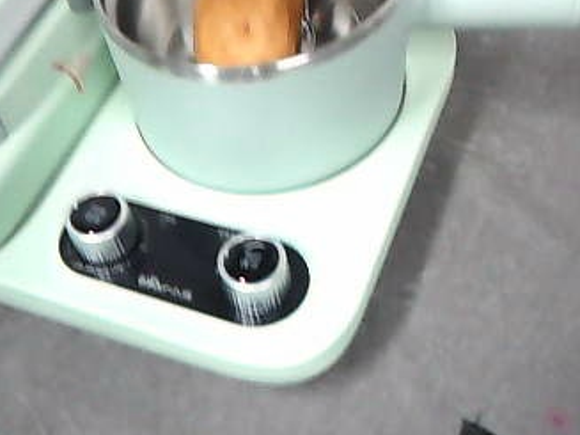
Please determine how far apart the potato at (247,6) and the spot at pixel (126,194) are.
roughly 11.9 cm
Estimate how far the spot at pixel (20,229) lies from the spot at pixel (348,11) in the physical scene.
roughly 20.7 cm
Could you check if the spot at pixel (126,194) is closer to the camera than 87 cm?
yep
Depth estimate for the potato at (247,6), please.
roughly 38.5 cm
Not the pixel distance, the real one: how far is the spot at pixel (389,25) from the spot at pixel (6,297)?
roughly 23.8 cm
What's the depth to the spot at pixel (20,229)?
roughly 41.9 cm
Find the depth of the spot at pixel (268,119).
roughly 37.5 cm
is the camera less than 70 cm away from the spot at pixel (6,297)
yep
